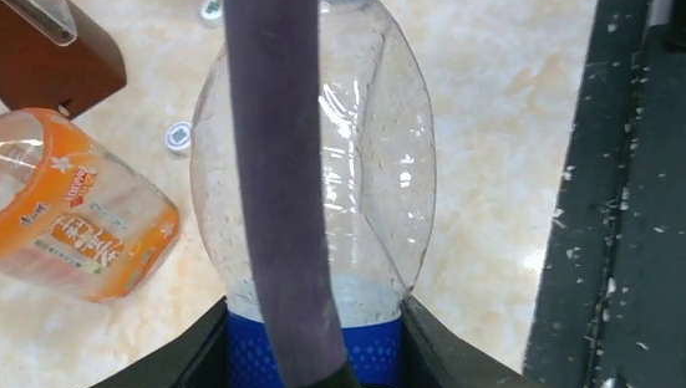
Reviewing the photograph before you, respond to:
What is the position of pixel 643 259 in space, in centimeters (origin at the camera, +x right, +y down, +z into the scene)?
(19.2, 4.2, 35.0)

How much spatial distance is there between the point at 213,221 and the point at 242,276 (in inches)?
0.57

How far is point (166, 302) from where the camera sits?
41.0cm

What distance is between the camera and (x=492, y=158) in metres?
0.41

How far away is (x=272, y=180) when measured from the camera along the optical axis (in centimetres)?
7.1

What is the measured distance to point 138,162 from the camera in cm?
47.6

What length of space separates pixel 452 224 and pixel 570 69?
153 millimetres

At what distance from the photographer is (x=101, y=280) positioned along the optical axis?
37.7cm

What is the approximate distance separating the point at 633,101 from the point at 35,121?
1.332 ft

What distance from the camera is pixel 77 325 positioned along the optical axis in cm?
41.9

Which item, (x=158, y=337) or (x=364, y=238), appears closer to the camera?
(x=364, y=238)

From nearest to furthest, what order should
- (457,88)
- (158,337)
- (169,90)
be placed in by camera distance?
(158,337) → (457,88) → (169,90)

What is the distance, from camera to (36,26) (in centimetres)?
44.4

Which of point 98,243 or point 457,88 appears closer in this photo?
point 98,243

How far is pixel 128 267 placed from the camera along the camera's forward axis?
0.39 meters

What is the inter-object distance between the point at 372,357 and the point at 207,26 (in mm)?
484

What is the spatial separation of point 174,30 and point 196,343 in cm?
49.5

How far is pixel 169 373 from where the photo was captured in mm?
86

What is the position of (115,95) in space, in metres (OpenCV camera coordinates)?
(-0.222, -0.096, 0.519)

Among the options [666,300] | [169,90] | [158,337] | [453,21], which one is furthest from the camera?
[169,90]

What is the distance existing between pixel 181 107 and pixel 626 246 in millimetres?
377

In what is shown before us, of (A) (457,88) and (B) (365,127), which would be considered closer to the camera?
(B) (365,127)

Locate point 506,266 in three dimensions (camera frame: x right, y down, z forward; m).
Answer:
(0.110, 0.050, 0.368)
